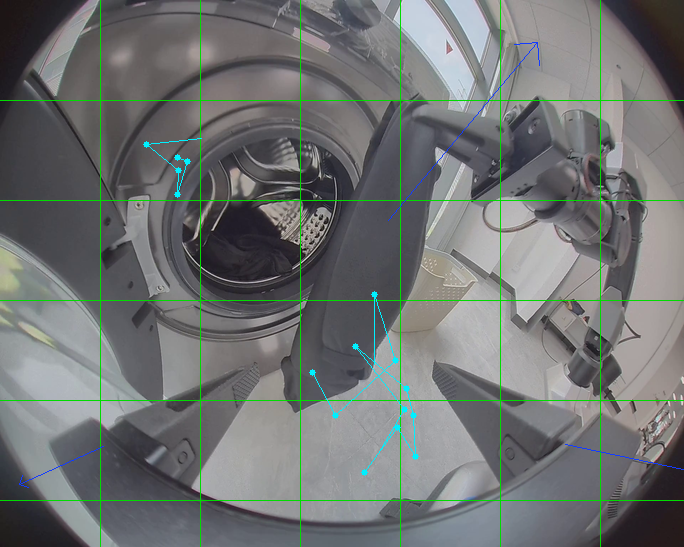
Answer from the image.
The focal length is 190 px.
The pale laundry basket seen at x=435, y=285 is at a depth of 0.667 m.
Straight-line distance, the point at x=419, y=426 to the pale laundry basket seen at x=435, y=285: 0.513 m.
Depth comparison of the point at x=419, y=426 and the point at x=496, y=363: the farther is the point at x=496, y=363.
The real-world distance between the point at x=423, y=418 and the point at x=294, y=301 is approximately 0.610 m.
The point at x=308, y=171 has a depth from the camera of 0.529 m.
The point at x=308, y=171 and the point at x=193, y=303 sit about 0.485 m from each other.
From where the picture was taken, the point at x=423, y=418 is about 0.513 m away.
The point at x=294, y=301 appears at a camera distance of 0.380 m.
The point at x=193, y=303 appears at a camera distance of 0.228 m.
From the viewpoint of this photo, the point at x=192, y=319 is 0.240 m away.
